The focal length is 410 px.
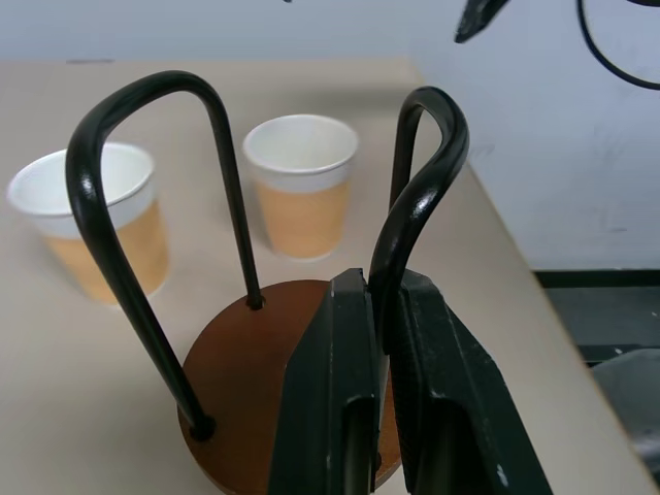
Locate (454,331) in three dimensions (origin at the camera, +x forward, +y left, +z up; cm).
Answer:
(7.0, -2.1, -1.4)

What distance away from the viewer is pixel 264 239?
0.313m

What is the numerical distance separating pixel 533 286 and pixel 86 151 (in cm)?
27.8

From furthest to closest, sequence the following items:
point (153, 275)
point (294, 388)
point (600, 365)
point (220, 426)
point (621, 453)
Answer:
point (600, 365) → point (153, 275) → point (621, 453) → point (220, 426) → point (294, 388)

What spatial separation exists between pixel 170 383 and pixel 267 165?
153mm

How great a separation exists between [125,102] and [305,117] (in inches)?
8.07

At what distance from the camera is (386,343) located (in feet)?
0.267

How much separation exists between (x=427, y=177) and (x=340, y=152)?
0.211 metres

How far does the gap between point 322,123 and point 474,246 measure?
0.145 meters

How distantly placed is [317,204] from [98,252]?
0.182 m

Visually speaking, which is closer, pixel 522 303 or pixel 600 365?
pixel 522 303

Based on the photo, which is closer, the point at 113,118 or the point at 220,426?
the point at 113,118

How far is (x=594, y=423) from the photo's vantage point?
212mm

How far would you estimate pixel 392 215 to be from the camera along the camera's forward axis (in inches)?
2.98

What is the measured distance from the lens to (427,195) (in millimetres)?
74

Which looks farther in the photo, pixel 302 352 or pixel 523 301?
pixel 523 301

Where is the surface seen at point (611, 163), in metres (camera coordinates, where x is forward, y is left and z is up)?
(0.892, -0.624, 0.192)

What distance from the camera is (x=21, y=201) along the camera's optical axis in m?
0.214

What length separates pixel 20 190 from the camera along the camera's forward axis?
0.220 metres

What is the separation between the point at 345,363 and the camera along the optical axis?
0.063 metres

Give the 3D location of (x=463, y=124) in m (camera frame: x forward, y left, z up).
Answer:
(0.081, -0.027, 0.025)

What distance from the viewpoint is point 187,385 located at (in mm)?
124

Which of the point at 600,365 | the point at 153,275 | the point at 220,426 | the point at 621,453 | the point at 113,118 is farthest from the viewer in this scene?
the point at 600,365
